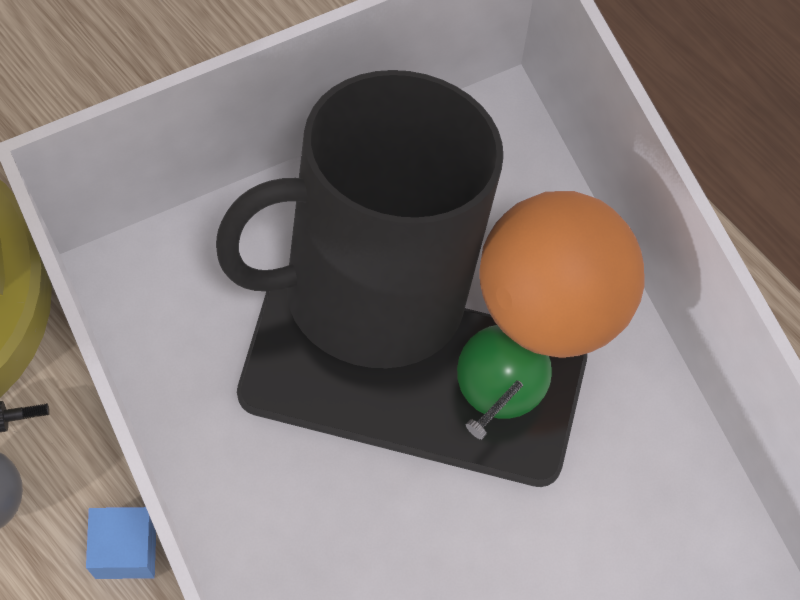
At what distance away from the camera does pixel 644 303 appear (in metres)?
0.791

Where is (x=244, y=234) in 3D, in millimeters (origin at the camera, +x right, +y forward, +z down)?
(-76, 800, -32)

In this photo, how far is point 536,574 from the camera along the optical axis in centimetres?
74.5

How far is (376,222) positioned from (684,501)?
0.208 metres

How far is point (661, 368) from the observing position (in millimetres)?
780

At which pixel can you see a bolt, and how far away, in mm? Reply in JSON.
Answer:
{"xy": [492, 412], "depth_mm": 717}

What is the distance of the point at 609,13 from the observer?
1606 millimetres

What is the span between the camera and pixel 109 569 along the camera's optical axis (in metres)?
0.723

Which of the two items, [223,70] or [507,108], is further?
[507,108]

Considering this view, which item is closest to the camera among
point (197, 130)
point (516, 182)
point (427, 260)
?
point (427, 260)

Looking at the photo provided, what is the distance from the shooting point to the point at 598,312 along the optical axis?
27.08 inches

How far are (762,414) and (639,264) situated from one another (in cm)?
8.5

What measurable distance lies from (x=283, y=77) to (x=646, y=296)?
20.5cm

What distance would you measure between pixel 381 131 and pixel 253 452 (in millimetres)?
160

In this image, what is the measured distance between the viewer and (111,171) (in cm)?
74.1

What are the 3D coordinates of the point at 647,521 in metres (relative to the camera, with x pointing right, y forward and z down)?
(0.114, 0.754, 0.102)

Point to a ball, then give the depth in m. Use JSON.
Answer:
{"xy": [499, 371], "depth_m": 0.726}

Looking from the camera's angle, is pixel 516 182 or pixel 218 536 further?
pixel 516 182

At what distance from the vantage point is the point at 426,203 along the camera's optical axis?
776 mm
